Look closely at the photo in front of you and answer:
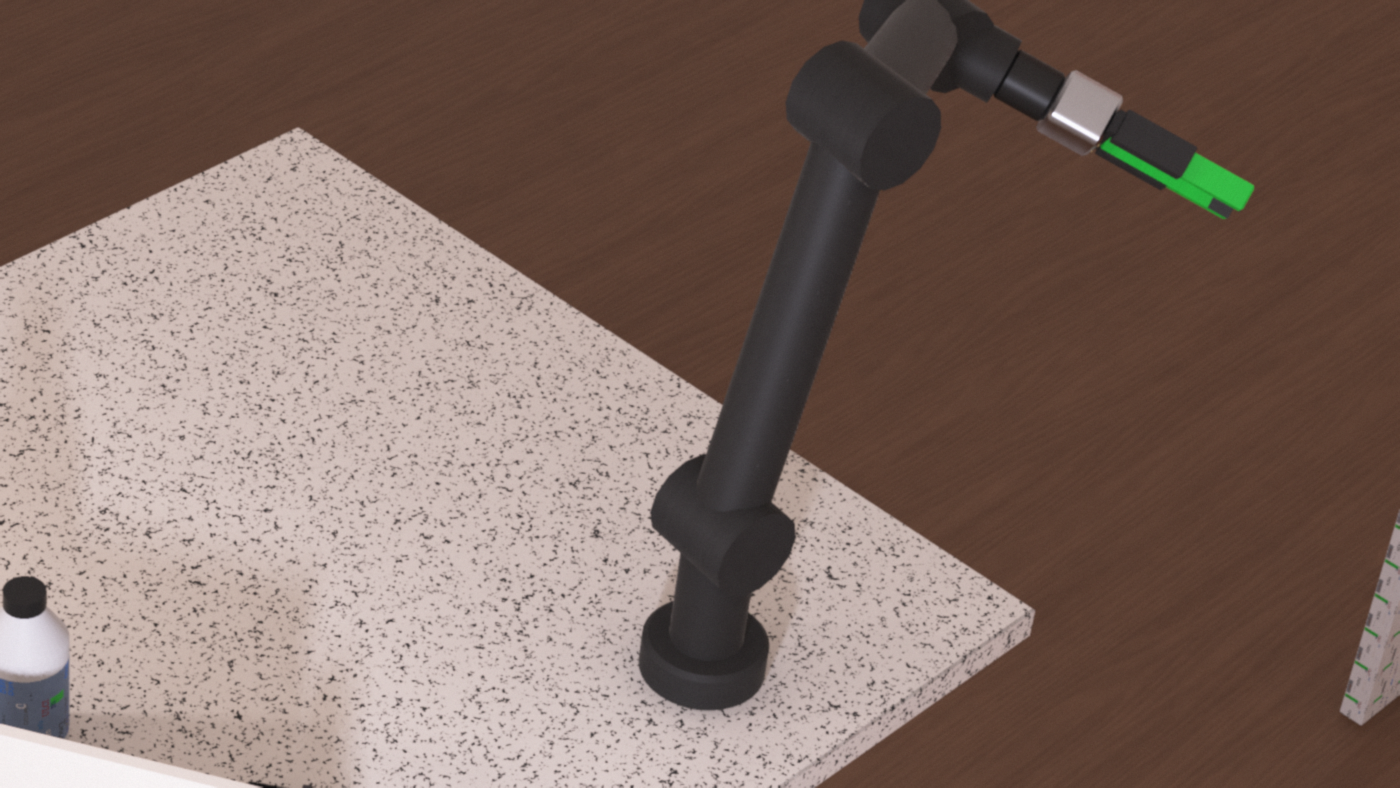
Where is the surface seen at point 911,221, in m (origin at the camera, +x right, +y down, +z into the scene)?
(0.281, -0.229, 4.837)

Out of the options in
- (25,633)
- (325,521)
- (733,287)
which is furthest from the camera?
(733,287)

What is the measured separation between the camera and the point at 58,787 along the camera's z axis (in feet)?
7.993

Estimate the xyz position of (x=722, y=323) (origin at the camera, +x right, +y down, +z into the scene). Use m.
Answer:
(0.029, -0.089, 4.612)

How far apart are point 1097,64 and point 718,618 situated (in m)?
2.678

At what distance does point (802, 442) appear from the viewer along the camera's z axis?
174.77 inches

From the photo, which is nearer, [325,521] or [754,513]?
[754,513]

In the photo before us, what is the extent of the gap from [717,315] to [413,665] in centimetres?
196.8

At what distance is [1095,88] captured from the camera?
2811 millimetres

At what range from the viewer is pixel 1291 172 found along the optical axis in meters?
5.032

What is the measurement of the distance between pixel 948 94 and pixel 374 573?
8.074ft

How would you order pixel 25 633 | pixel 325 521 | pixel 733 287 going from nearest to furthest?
1. pixel 25 633
2. pixel 325 521
3. pixel 733 287

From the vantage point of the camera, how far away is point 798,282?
8.229 feet

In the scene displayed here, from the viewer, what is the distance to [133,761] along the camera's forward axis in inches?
95.00

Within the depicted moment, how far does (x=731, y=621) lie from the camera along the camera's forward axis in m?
2.662

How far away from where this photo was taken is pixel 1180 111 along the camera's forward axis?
512.4 centimetres

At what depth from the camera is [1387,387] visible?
466.1 centimetres

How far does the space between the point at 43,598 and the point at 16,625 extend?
1.06 inches

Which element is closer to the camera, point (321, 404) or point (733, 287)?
point (321, 404)

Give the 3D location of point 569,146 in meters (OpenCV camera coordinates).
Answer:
(-0.175, -0.332, 4.887)

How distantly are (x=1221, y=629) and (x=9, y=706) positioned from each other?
203.9 centimetres

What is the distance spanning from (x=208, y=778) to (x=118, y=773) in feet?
0.201
